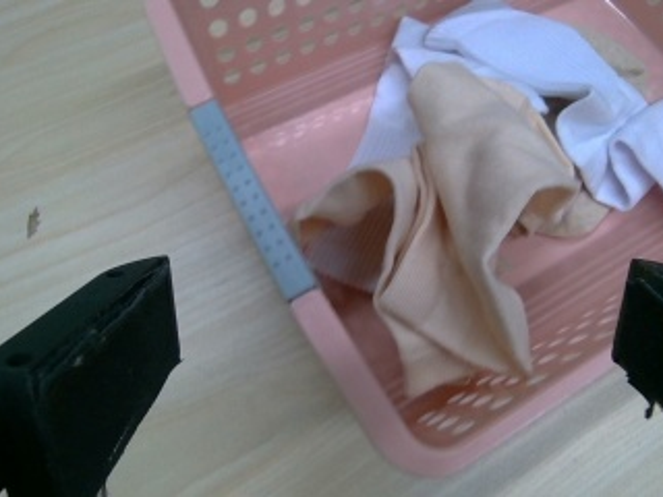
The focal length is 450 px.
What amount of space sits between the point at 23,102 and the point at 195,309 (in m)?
0.160

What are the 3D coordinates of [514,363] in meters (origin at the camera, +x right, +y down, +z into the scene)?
(0.068, 0.042, 0.162)

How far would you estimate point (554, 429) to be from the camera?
20.6 centimetres

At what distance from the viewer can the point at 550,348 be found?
0.183m

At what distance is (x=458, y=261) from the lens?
0.541 ft

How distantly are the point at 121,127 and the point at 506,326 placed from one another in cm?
22.6

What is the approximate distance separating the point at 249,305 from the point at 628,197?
0.670ft

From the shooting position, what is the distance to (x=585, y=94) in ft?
0.713

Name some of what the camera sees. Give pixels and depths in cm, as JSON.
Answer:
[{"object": "peach cloth", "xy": [465, 237], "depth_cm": 15.9}, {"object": "grey handle strip", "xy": [251, 197], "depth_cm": 15.1}, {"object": "white cloth", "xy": [579, 104], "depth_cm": 21.5}]

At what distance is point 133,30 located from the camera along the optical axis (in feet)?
0.917

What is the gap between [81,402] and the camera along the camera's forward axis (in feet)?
0.212

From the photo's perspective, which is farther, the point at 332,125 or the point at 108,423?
the point at 332,125

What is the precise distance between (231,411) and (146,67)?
0.202 m

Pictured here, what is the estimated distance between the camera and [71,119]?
0.847 feet

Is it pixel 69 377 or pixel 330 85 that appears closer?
pixel 69 377

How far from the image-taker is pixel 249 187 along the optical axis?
5.99 inches

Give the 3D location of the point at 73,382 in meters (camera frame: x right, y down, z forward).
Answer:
(-0.035, 0.018, 0.063)

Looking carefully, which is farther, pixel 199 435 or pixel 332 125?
pixel 332 125
